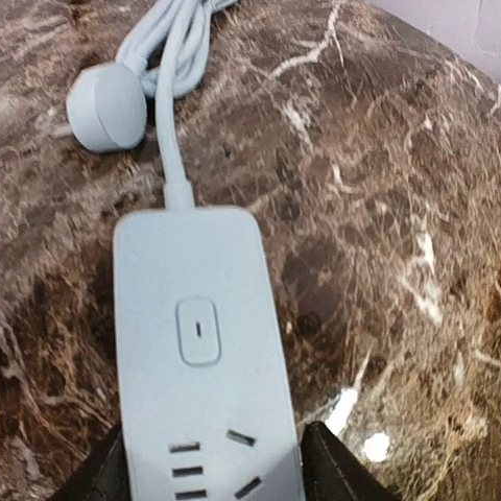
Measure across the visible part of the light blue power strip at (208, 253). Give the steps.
Physical size ≈ 4.3 cm
Edge pixels: (114, 267), (262, 245)
Apparent size = √((262 − 114)² + (267 − 245)²) = 150 px
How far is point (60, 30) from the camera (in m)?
0.190
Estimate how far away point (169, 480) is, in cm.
7.3
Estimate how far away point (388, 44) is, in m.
0.229
